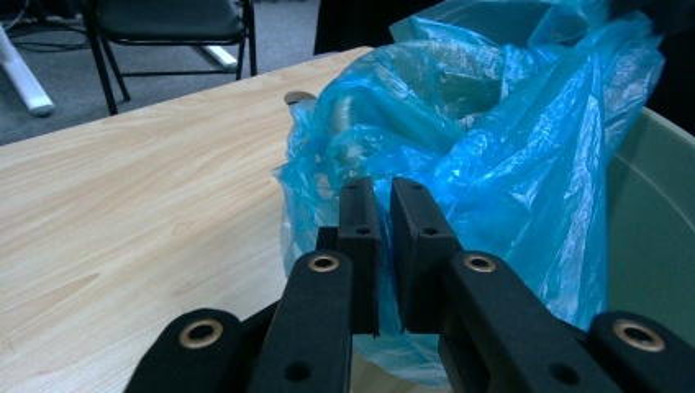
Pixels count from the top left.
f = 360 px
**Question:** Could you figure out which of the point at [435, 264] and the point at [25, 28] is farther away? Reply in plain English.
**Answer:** The point at [25, 28] is further away.

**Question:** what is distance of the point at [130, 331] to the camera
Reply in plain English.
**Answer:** The camera is 0.26 metres from the point at [130, 331].

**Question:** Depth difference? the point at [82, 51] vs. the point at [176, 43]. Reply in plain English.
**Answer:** About 0.60 metres further away.

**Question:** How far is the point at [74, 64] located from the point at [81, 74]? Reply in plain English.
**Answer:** They're about 0.09 metres apart.

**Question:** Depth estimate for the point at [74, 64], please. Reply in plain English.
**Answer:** 1.50 metres.

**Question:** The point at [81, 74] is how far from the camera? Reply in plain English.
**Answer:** Somewhere near 1.46 metres.

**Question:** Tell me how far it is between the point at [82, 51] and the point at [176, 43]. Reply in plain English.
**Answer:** Estimated: 0.95 metres.

